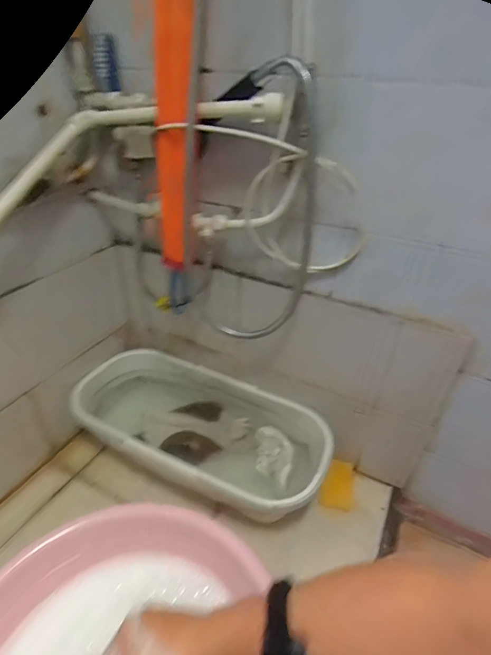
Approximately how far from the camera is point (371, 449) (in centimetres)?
78.8

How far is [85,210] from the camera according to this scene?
2.457ft

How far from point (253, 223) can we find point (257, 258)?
0.062 m

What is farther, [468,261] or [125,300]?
[125,300]

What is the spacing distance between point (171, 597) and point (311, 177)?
24.39 inches

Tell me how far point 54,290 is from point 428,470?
805mm

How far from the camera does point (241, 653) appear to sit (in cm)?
32.5

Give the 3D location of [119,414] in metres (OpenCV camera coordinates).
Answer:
(-0.303, 0.209, 0.922)

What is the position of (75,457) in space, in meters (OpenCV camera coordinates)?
(-0.366, 0.280, 0.829)

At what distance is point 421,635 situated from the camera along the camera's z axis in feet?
0.823

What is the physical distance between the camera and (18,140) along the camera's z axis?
594 millimetres

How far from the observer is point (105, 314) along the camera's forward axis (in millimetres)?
853

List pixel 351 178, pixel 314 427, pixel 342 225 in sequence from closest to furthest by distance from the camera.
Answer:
pixel 351 178
pixel 342 225
pixel 314 427

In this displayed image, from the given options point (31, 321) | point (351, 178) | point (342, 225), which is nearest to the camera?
point (351, 178)

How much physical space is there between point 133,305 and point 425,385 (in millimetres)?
625

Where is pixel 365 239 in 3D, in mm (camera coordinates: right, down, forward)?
(190, -141, 613)

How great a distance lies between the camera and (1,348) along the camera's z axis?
0.671 metres

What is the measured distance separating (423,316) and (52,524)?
0.786 meters

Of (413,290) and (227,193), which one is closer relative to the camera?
(413,290)

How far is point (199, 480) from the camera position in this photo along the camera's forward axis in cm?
66.8

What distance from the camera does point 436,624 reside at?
0.812 feet

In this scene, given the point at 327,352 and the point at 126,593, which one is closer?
the point at 126,593

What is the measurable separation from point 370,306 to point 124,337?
1.866 feet
